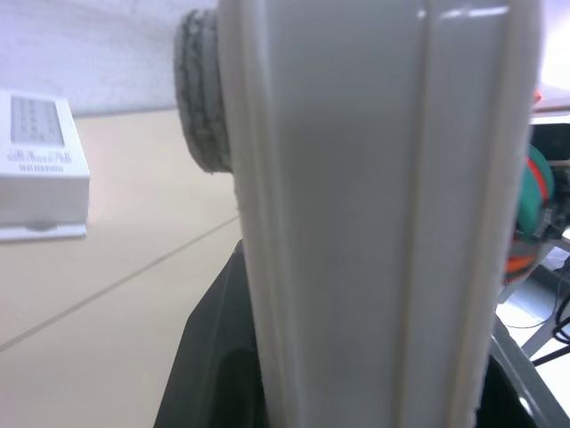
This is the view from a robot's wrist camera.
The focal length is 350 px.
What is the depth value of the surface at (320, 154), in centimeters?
5.4 cm
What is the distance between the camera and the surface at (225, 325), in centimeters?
6.3 cm
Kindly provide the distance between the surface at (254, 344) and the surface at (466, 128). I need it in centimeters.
4.9 cm
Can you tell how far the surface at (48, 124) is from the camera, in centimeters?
41.9 cm
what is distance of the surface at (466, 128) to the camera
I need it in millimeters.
52 mm
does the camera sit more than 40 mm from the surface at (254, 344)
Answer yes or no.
yes
